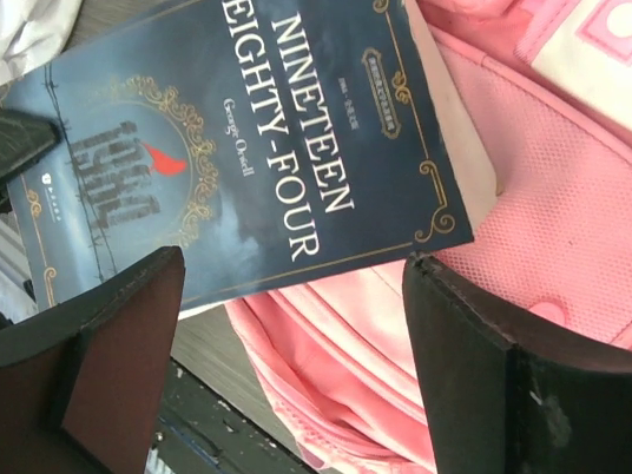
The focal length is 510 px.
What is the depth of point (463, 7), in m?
0.23
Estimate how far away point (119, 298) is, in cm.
10.2
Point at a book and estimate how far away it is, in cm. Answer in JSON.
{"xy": [255, 120], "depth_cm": 22.4}
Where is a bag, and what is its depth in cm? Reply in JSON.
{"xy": [619, 26], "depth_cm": 19.7}
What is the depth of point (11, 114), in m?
0.24
